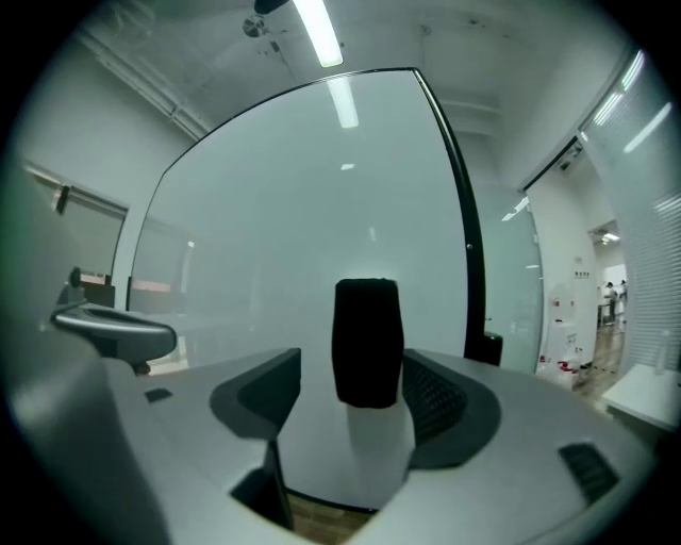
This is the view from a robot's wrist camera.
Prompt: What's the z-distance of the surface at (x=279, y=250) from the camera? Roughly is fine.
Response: 8 inches

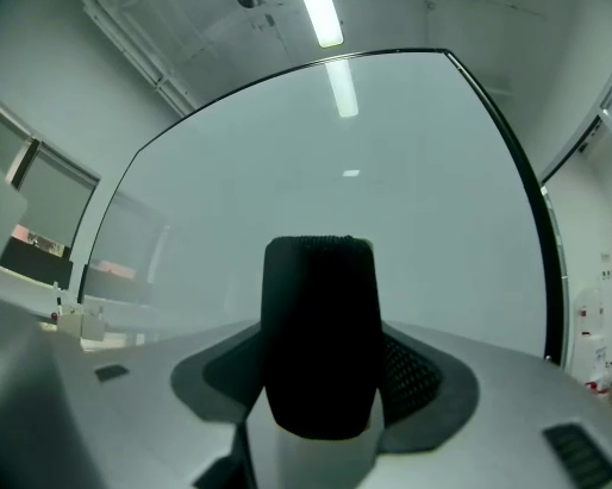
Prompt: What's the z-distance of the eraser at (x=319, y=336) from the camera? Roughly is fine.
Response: 3 inches

